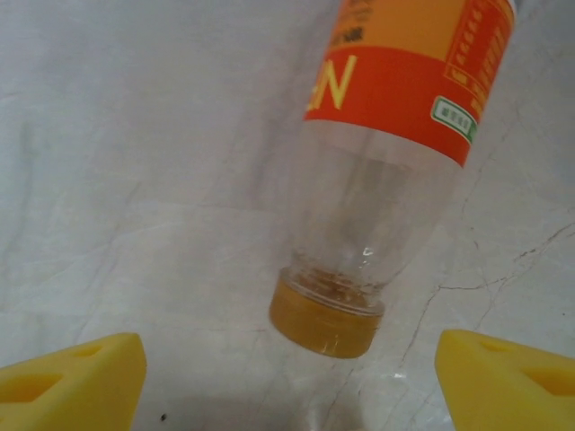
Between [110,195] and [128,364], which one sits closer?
[128,364]

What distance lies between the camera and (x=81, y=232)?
171 millimetres

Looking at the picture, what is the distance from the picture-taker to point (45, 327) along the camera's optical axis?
0.170 metres

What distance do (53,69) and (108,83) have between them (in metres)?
0.032

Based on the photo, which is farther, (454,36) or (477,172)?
(477,172)

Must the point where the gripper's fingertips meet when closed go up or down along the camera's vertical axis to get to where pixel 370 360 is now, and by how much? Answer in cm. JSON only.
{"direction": "down", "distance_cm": 2.7}

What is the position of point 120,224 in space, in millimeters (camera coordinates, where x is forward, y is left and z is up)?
(169, 78, -3)

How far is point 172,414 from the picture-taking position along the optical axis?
159mm

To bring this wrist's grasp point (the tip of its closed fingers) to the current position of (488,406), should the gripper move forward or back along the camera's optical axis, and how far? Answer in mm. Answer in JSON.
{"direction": "back", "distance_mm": 22}

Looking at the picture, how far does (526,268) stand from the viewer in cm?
14.6

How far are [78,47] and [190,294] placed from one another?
5.46 inches

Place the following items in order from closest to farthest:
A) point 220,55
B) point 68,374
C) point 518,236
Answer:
point 68,374, point 518,236, point 220,55

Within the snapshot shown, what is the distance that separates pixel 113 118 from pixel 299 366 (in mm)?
148

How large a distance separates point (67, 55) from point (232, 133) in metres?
0.098

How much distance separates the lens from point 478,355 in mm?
74

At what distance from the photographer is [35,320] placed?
0.171m

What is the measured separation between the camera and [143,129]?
0.563 ft

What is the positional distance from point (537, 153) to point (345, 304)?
10.8 cm

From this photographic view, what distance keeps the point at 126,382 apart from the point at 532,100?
0.184 m

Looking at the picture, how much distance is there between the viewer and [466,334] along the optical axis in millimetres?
85

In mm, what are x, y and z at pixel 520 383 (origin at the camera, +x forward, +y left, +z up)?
(63, -43, -30)

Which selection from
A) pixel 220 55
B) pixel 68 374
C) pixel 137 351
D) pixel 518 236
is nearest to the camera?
pixel 68 374

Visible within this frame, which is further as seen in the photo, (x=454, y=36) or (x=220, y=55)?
(x=220, y=55)

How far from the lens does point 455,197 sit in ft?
0.499

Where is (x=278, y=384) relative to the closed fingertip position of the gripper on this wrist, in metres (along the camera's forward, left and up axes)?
(0.062, 0.004, -0.039)

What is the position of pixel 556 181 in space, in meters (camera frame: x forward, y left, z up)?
(0.147, -0.115, 0.015)

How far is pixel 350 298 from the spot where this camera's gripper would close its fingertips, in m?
0.037
